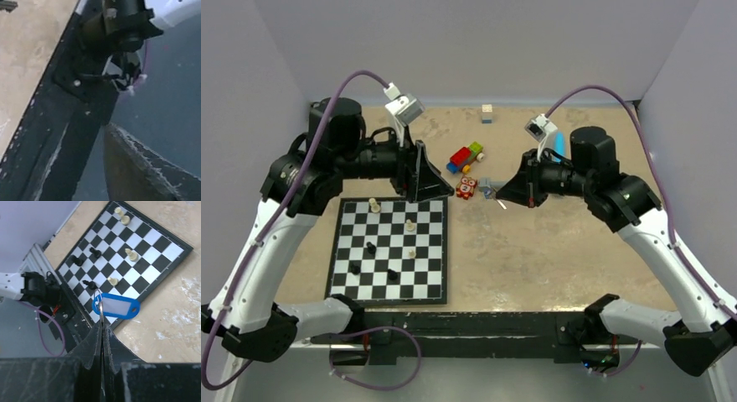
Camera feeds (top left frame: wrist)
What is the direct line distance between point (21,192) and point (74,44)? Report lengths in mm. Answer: Best guess: 235 mm.
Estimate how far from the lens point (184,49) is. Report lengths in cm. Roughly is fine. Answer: Close to 83 cm.
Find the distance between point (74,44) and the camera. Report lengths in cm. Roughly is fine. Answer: It's 67 cm away.
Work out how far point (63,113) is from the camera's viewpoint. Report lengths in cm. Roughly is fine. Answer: Estimated at 63 cm.
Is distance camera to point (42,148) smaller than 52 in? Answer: yes
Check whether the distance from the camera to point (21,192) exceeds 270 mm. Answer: yes
